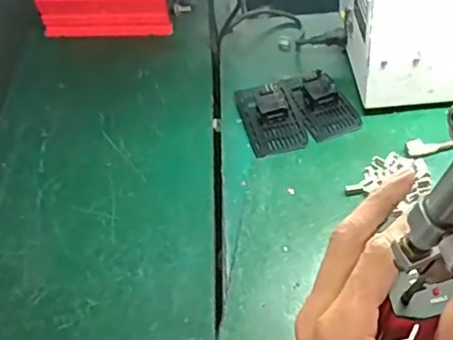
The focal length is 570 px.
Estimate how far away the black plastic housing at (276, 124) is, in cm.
73.9
